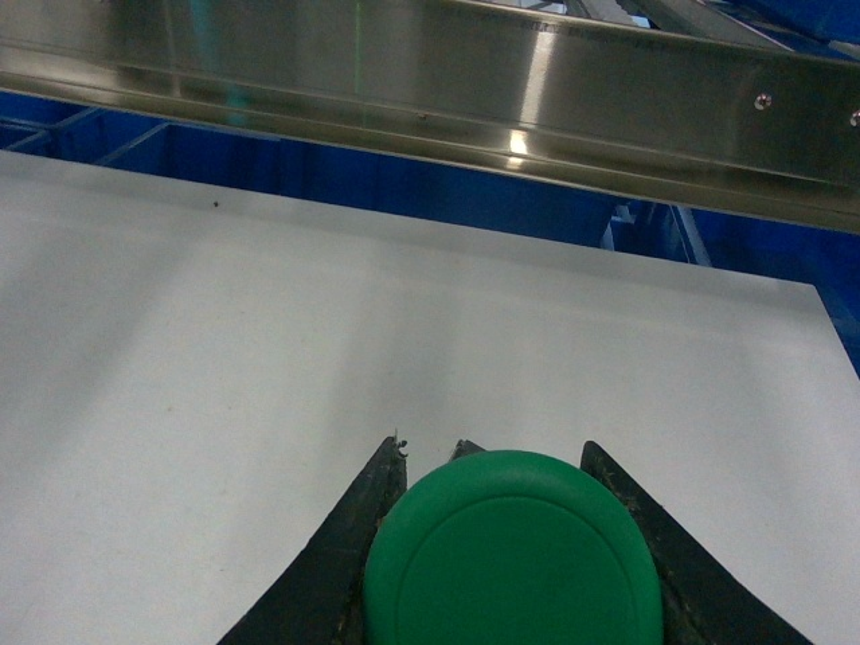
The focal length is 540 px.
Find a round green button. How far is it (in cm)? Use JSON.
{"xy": [505, 547], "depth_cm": 6.6}
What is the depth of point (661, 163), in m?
0.356
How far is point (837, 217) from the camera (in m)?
0.368
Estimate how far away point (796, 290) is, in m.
0.445
